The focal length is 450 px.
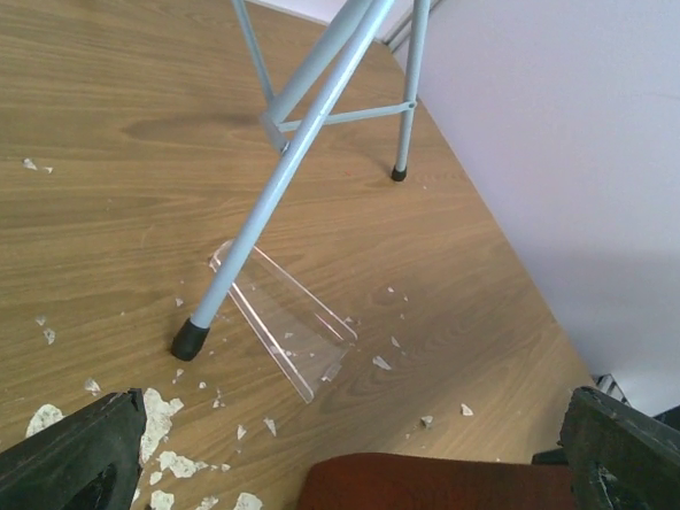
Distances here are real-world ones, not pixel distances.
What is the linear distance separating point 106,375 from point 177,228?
0.13 m

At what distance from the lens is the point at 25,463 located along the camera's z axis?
0.211 feet

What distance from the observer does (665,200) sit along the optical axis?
63.2cm

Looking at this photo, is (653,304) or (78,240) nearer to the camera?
(78,240)

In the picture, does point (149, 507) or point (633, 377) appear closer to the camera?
point (149, 507)

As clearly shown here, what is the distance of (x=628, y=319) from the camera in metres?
0.69

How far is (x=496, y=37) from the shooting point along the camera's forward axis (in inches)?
29.53

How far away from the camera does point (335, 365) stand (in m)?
0.39

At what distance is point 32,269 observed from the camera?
11.06 inches

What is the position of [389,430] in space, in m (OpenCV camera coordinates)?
(0.044, 0.154, 0.395)

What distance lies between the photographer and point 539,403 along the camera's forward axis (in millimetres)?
565

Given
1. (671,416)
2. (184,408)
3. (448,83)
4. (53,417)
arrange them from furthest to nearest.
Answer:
(448,83) → (184,408) → (53,417) → (671,416)

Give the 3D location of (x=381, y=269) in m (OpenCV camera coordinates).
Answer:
(0.047, 0.016, 0.498)

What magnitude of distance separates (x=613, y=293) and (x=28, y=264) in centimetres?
75.1

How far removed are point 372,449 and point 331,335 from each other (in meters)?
0.10

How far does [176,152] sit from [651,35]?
0.65 meters

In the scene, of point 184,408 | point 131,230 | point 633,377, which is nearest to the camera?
point 184,408

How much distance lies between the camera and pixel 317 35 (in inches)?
26.73

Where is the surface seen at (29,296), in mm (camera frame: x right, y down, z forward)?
(-187, 25, 272)

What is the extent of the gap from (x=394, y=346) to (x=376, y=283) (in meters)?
0.07

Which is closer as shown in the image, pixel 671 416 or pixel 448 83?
pixel 671 416

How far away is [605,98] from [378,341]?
529mm

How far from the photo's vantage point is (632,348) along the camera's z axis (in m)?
0.69
